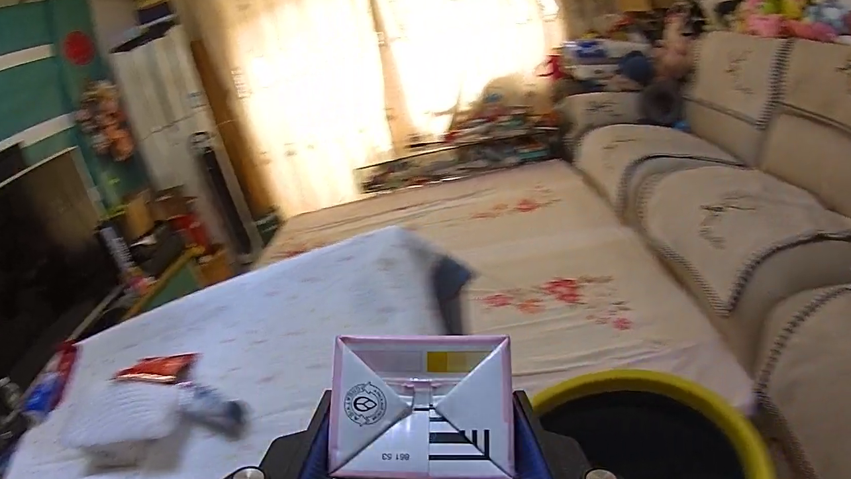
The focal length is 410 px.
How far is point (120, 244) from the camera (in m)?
1.714
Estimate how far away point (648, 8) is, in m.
1.578
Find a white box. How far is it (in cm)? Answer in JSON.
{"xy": [421, 410], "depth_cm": 9.9}
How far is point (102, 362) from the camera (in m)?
0.454
